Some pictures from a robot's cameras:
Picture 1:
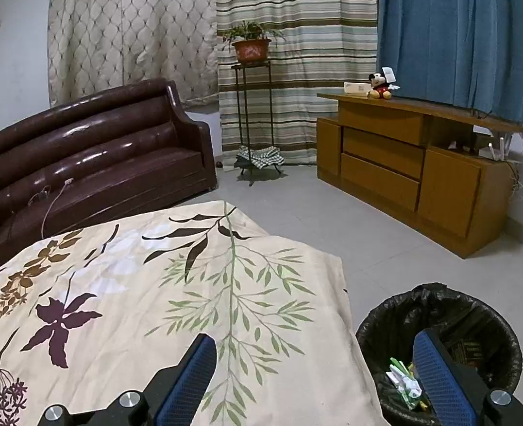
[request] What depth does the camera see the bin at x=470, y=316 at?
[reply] 36.1 centimetres
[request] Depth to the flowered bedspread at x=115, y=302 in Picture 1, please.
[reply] 32.2 centimetres
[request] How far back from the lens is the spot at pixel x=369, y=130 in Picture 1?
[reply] 160.3 centimetres
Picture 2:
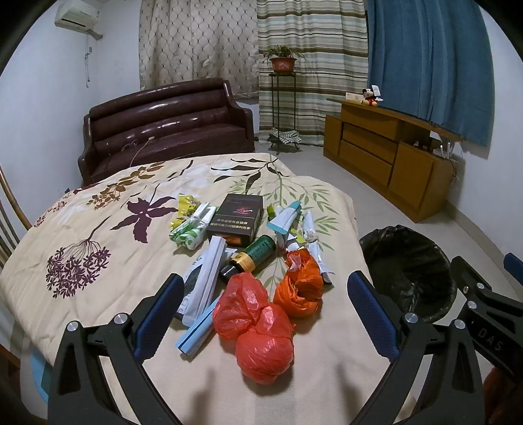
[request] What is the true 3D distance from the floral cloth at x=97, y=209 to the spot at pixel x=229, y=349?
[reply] 39.9 centimetres
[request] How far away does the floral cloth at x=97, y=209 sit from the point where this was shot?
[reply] 33.2 centimetres
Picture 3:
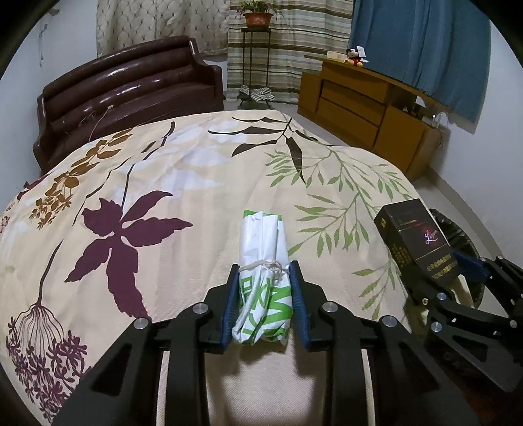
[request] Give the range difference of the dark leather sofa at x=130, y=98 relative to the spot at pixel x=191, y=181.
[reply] 117.6 centimetres
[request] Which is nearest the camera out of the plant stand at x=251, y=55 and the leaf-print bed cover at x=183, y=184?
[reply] The leaf-print bed cover
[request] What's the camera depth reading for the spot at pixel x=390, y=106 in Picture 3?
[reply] 99.2 centimetres
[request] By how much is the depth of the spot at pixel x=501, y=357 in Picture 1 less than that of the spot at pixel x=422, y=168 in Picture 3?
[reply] 89.7 centimetres
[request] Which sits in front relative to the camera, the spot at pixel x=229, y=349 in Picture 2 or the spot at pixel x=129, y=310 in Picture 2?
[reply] The spot at pixel x=229, y=349 in Picture 2
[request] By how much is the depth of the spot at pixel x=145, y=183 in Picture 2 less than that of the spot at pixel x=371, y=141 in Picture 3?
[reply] 87.2 centimetres
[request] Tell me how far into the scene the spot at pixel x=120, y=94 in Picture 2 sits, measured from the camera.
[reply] 183.9 centimetres
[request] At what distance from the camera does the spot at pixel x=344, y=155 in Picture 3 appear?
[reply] 23.7 centimetres
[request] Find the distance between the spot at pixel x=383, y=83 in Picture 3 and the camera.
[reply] 92.1 centimetres
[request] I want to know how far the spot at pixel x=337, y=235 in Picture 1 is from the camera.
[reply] 153.6 centimetres
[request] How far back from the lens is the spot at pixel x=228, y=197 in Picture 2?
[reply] 29.6 centimetres
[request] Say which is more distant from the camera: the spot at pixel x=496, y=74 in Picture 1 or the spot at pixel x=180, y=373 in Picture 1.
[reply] The spot at pixel x=496, y=74 in Picture 1
